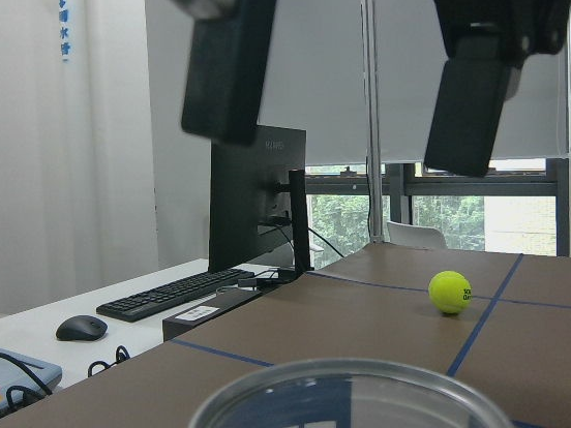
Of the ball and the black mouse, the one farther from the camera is the black mouse.
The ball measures 0.067 metres across.
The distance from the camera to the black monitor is 1.143 metres.
